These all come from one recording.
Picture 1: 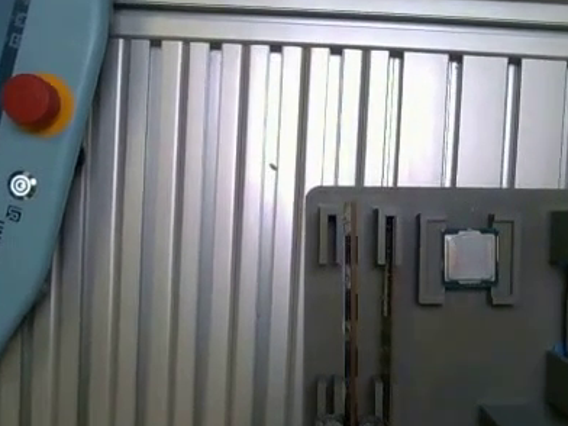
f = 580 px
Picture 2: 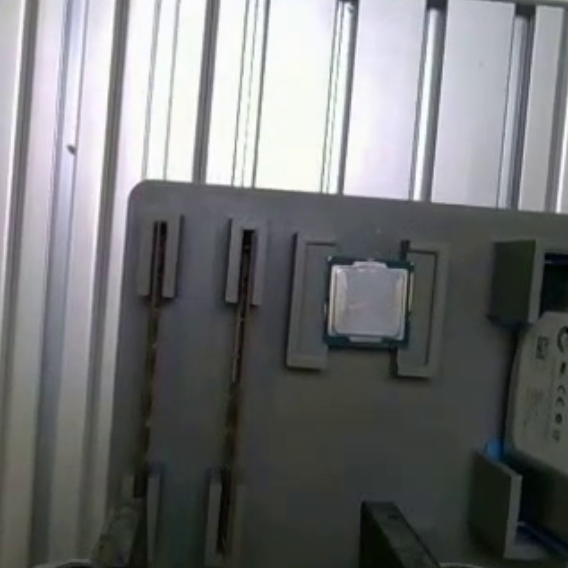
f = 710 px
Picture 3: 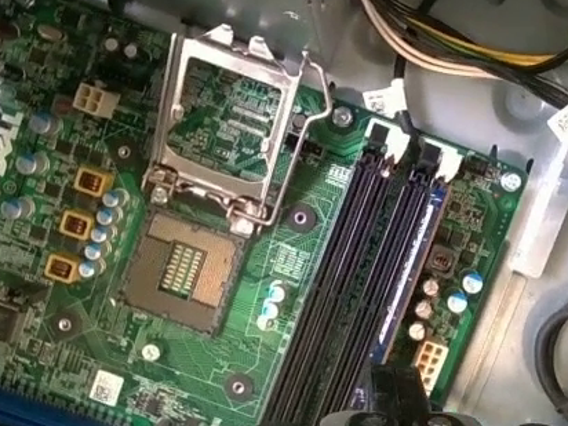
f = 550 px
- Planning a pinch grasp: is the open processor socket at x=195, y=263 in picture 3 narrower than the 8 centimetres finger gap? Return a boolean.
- True
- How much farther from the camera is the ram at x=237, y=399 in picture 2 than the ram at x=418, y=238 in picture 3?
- 10.7 centimetres.
